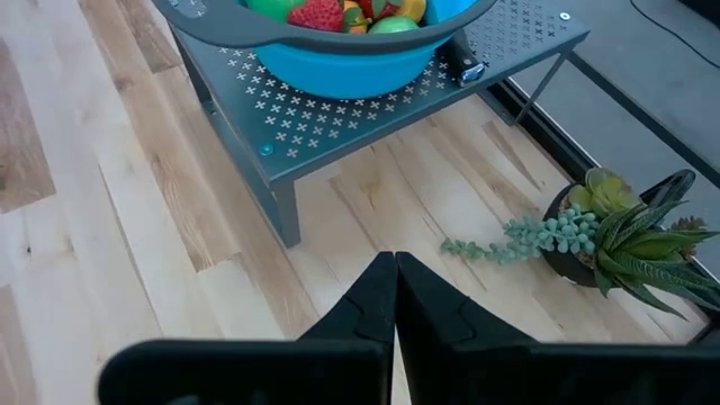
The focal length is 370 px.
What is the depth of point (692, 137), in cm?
160.6
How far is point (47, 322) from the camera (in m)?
0.306
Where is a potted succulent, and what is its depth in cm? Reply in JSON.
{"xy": [601, 240], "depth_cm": 29.7}
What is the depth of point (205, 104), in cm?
42.5
